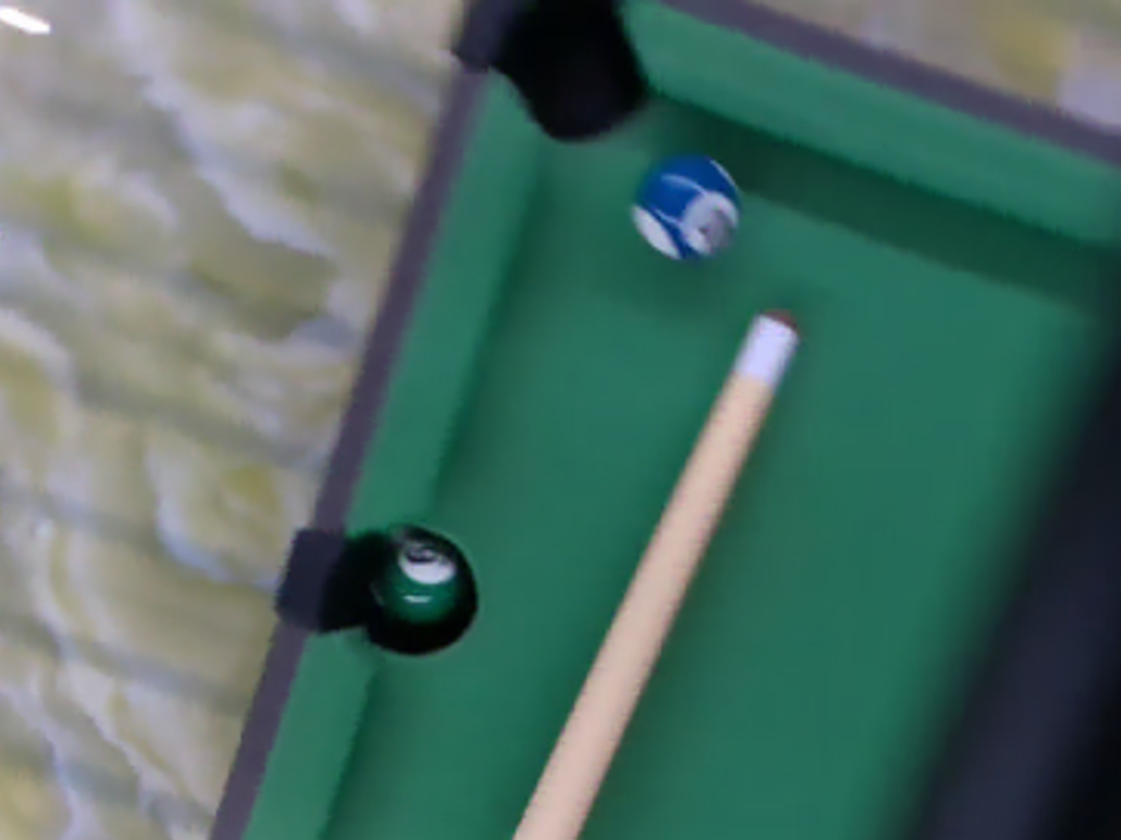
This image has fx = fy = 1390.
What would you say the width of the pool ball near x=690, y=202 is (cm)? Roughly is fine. 3
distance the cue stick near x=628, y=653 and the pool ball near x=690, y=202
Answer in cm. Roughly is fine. 11
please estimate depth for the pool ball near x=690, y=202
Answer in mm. 345
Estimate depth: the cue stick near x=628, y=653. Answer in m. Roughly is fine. 0.36
